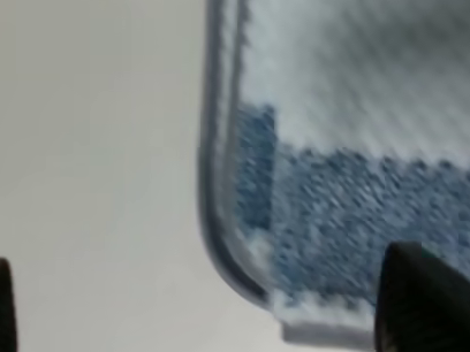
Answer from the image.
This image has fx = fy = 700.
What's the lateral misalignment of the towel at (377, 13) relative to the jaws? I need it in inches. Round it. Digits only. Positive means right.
+2
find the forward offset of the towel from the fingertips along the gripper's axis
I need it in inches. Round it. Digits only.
4
